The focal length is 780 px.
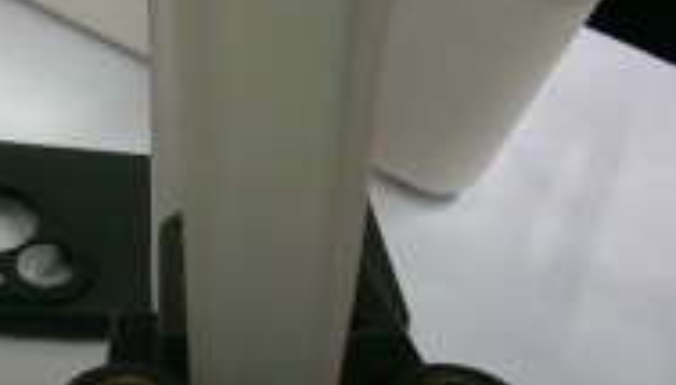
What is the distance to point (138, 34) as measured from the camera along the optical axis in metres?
0.323

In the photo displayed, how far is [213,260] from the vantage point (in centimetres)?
6.3

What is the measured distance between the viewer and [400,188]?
31.8 centimetres

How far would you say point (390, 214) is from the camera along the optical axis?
0.305 meters

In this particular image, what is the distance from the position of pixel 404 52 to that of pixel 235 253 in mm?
229

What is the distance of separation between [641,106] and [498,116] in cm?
17.3

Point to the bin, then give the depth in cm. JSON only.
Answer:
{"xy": [530, 12], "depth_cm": 26.0}

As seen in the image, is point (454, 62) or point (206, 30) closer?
point (206, 30)

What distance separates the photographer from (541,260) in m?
0.312

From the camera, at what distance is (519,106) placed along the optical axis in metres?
0.291

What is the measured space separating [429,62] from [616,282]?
4.38 inches

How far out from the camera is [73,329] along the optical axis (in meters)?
0.213

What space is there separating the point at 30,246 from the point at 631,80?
1.123 feet

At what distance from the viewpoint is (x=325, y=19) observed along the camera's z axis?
0.172 feet

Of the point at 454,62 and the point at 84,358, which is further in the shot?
the point at 454,62

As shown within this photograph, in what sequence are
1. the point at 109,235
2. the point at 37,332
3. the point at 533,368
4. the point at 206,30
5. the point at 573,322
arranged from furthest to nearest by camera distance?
the point at 573,322 → the point at 533,368 → the point at 109,235 → the point at 37,332 → the point at 206,30

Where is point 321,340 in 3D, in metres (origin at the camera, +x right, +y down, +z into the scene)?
(-0.002, 0.013, 0.068)

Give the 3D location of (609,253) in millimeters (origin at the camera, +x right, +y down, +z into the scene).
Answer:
(102, 25, 329)
